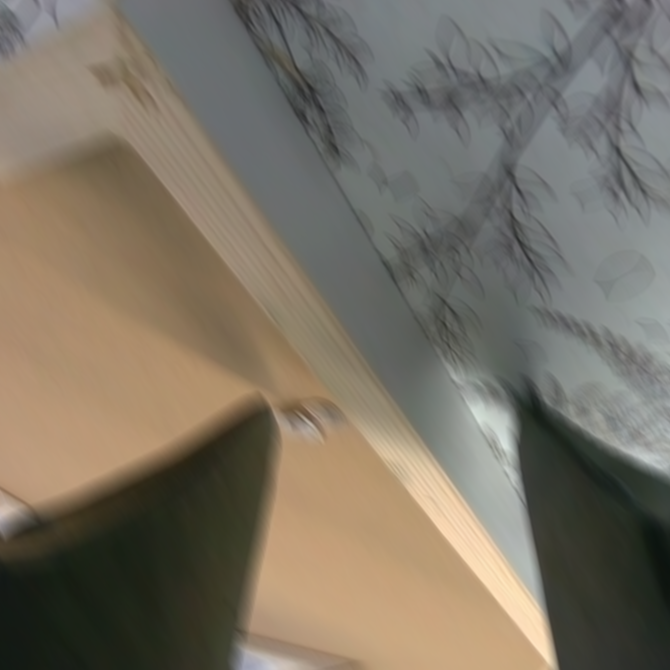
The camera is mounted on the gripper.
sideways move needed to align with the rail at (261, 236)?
Left: 2.2 centimeters.

